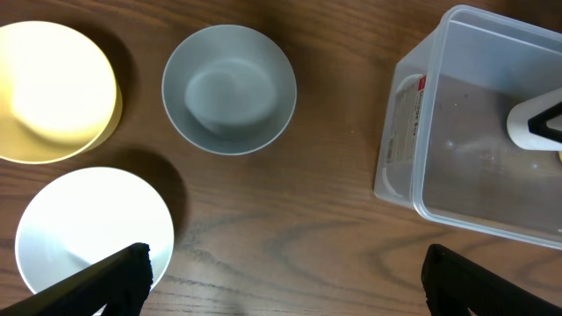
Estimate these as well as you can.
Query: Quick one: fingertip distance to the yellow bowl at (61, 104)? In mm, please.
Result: Distance from the claw tips to the yellow bowl at (61, 104) is estimated at 293 mm.
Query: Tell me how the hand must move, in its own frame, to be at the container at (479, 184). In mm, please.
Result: Using the gripper's own axes, the move from the fingertips to the container at (479, 184) is 236 mm right, 105 mm down and 221 mm forward.
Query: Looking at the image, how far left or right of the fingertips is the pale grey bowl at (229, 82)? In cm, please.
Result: I need to move sideways to line up with the pale grey bowl at (229, 82), and the move is 5.6 cm left.
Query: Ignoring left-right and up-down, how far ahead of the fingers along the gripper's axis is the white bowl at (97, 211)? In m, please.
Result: The axial distance from the jaws to the white bowl at (97, 211) is 0.150 m.
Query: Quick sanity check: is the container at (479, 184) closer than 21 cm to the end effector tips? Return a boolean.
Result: false
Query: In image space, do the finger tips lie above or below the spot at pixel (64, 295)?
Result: The finger tips appear above the spot at pixel (64, 295) in the picture.
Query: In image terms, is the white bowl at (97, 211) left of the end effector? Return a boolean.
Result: true
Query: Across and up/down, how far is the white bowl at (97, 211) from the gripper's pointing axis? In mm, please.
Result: To line the gripper up with the white bowl at (97, 211) in its own frame, it should move 178 mm left and 94 mm down.
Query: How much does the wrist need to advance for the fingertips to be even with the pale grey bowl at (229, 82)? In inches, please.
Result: Along where the gripper points, the separation between its tips and the pale grey bowl at (229, 82) is 9.2 in.
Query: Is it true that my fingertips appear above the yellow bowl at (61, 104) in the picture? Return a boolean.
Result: False.
